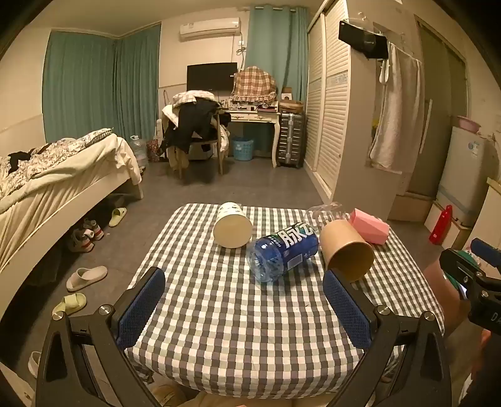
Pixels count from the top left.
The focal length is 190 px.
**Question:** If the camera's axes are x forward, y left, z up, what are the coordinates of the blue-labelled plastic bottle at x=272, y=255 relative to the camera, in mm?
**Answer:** (266, -40, -57)

